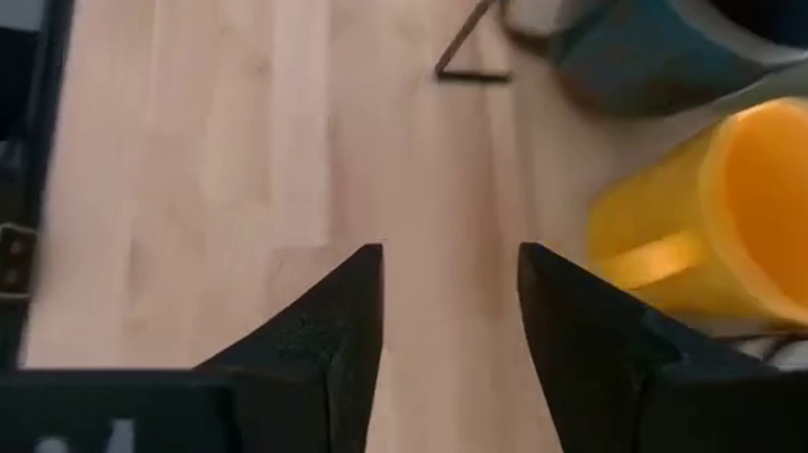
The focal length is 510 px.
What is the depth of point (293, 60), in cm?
42.2
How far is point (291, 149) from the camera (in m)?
0.400
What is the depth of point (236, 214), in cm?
37.7
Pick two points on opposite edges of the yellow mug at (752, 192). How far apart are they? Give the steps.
Real span ~ 8.6 cm
Edge pixels: (739, 317), (763, 103)
Apparent span = sqrt((763 - 739)**2 + (317 - 103)**2) = 215 px
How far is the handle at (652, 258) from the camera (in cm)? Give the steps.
Real span ~ 1.4 cm
Edge pixels: (646, 244), (661, 280)
Apparent span = sqrt((661 - 646)**2 + (280 - 244)**2) = 39 px
Depth = focal length * real span / apparent span = 510 * 1.4 / 39 = 18.3 cm
